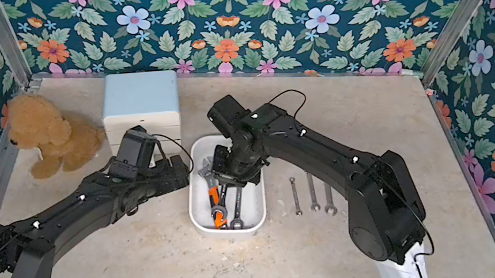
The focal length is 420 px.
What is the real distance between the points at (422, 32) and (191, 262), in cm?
87.0
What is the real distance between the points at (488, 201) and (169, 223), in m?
0.766
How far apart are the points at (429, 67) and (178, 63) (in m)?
0.725
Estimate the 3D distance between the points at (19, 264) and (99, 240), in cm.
48.7
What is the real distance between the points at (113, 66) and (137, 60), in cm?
7.7
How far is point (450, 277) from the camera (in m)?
0.864
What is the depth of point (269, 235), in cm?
92.3
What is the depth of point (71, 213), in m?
0.559
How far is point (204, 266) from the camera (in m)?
0.881
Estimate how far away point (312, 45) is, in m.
1.190
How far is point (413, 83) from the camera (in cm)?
122.4
